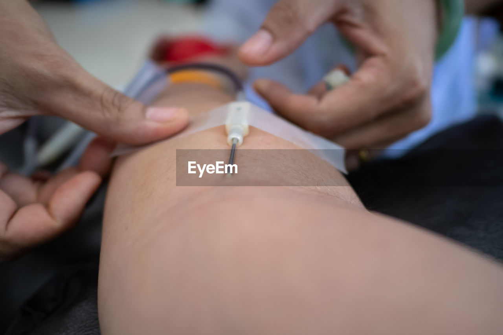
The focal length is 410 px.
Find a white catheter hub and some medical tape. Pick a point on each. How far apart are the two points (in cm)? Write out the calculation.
White catheter hub: pixel (238, 122), depth ≈ 17.3 cm
Medical tape: pixel (267, 127), depth ≈ 18.2 cm
Difference in the image plane ≈ 1.3 cm
Depth difference = 18.2 - 17.3 = 0.9 cm
Distance = sqrt(difference in the image plane^2 + depth difference^2) = sqrt(1.3^2 + 0.9^2) = 1.6 cm
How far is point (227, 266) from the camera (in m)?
0.115
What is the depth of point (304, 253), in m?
0.112
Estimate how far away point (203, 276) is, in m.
0.117
